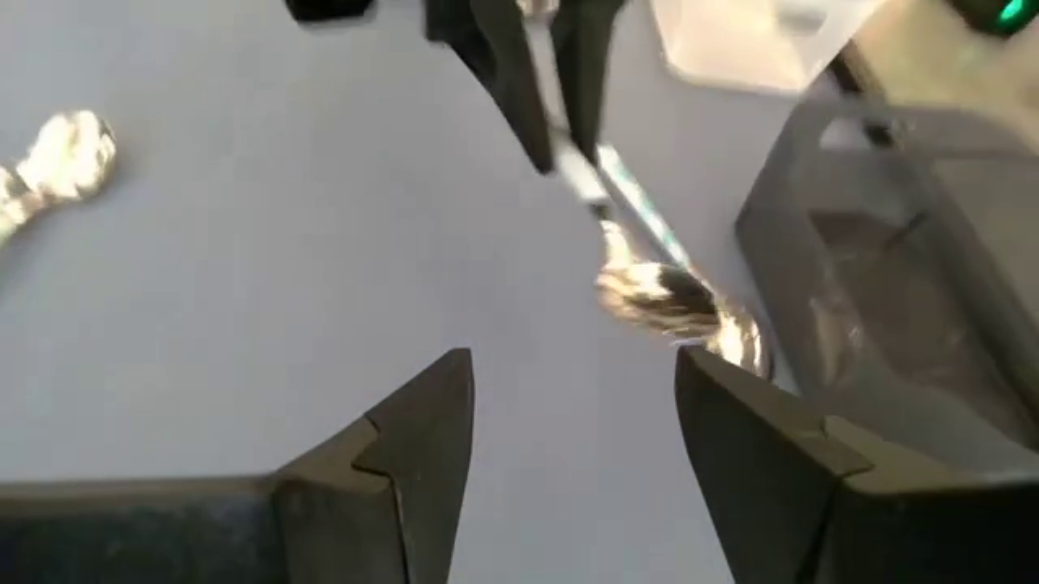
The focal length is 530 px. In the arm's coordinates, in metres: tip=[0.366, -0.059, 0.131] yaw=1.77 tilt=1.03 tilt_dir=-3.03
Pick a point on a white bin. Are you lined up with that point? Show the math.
White bin: at (741, 42)
Where the gripper would land if it went straight down: (492, 542)
Gap right in the picture ~ 0.169 m
Gap up in the picture ~ 0.340 m
Picture right, in the arm's axes = (cos(yaw), sin(yaw)) = (cos(1.77), sin(1.77)) = (-0.198, 0.980)
Picture up, in the arm's axes = (-sin(yaw), cos(yaw)) = (-0.980, -0.198)
Move = gap right * picture right + gap up * picture up = 0.169 * (-0.198, 0.980) + 0.340 * (-0.980, -0.198) = (-0.367, 0.098) m
Target = tip + move = (0.366, -0.059) + (-0.367, 0.098) = (-0.001, 0.039) m
Length of the move = sqrt((-0.367)**2 + 0.098**2) = 0.380 m
Lined up (within 0.02 m)? 0.380 >= 0.02, so no
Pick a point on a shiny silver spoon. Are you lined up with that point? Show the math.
Shiny silver spoon: at (62, 171)
Where the gripper would land if it went straight down: (492, 542)
Gap right in the picture ~ -0.234 m
Gap up in the picture ~ 0.165 m
Picture right, in the arm's axes = (cos(yaw), sin(yaw)) = (cos(1.77), sin(1.77)) = (-0.198, 0.980)
Picture up, in the arm's axes = (-sin(yaw), cos(yaw)) = (-0.980, -0.198)
Move = gap right * picture right + gap up * picture up = -0.234 * (-0.198, 0.980) + 0.165 * (-0.980, -0.198) = (-0.115, -0.262) m
Target = tip + move = (0.366, -0.059) + (-0.115, -0.262) = (0.251, -0.321) m
Length of the move = sqrt((-0.115)**2 + (-0.262)**2) = 0.286 m
Lined up (within 0.02 m)? 0.286 >= 0.02, so no
